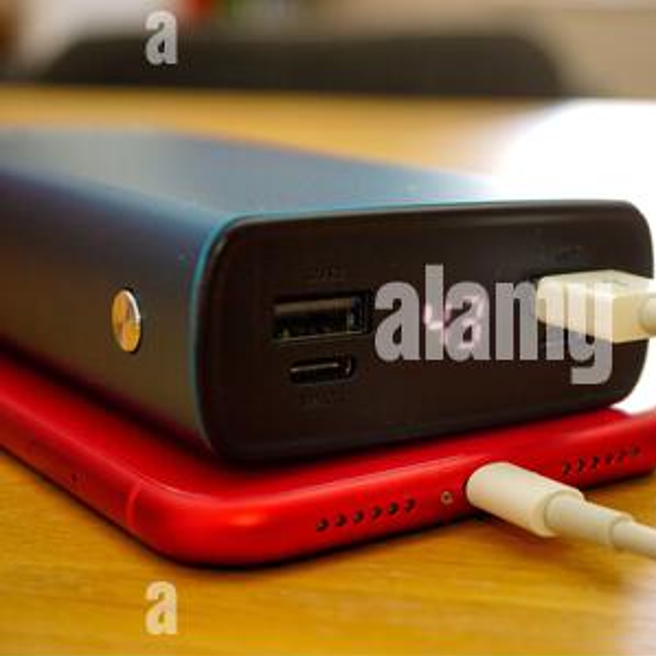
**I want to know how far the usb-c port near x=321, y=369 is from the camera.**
0.280 meters

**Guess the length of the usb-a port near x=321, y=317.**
0.012 meters

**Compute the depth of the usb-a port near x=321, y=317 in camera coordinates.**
0.278 meters

